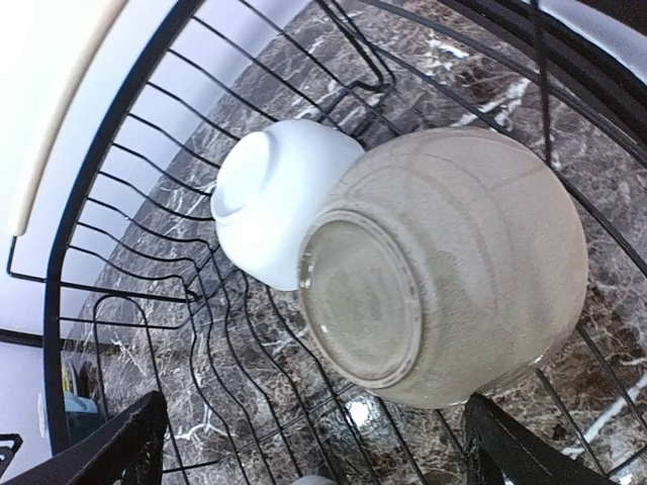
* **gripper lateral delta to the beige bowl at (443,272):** right: 3.6 centimeters
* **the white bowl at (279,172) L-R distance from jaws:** left: 1.8 centimeters
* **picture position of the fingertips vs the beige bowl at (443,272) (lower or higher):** lower
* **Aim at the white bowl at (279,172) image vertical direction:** up
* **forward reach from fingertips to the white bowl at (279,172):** 10.9 centimeters
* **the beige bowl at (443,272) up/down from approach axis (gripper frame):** up: 4.0 centimeters
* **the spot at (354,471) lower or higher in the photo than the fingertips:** lower
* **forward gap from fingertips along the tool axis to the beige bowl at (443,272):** 1.8 centimeters
